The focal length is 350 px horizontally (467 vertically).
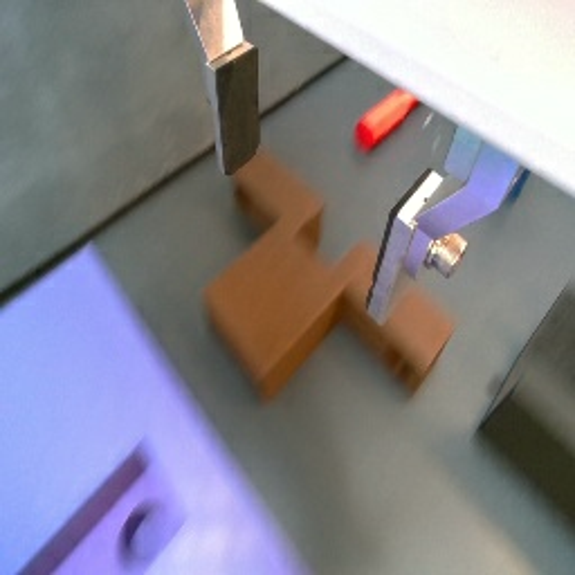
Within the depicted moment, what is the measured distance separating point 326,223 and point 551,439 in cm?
18.0

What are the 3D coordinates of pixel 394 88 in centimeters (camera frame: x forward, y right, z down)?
(38.2, 12.4, -16.5)

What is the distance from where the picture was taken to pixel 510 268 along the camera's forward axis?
0.265 m

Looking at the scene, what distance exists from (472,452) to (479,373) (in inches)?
1.63

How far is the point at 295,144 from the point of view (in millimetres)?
338

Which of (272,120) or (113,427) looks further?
(272,120)

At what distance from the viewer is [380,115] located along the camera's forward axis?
0.324 metres

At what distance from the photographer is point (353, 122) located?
35.4cm

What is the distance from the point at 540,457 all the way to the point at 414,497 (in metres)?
0.064

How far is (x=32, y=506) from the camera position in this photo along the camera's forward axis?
0.141 m

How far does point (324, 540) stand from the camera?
18.2 cm

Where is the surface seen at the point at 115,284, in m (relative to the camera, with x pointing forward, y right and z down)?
(0.262, -0.124, -0.003)

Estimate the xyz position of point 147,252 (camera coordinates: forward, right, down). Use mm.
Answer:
(276, -105, -22)

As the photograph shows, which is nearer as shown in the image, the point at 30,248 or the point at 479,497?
the point at 479,497

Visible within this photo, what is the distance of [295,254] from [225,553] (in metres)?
0.140

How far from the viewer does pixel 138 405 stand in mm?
160

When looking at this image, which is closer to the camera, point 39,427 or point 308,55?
point 39,427

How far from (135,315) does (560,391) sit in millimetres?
278

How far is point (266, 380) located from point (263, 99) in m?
0.237

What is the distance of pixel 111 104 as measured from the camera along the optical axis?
0.282 m

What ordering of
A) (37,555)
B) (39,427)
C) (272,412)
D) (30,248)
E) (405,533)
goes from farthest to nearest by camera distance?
(30,248), (272,412), (405,533), (39,427), (37,555)

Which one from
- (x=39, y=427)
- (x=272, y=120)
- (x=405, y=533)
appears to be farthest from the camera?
(x=272, y=120)

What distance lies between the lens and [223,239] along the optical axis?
28.2cm
